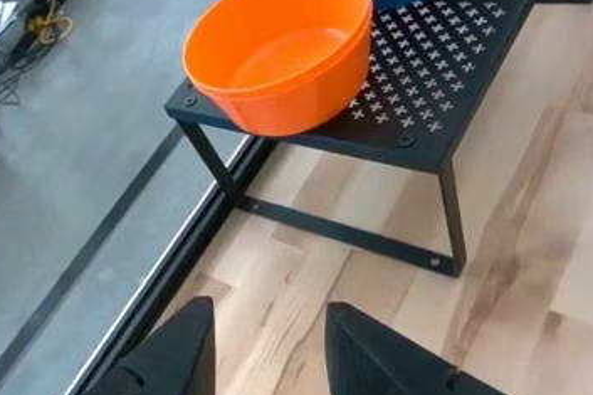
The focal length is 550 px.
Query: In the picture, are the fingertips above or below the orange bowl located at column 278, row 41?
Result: Below.
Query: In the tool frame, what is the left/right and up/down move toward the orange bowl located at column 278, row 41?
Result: Right: 2.6 cm, then up: 4.9 cm.
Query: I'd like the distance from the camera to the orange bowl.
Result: 38.1 cm.
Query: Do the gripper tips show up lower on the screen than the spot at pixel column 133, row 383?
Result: No.
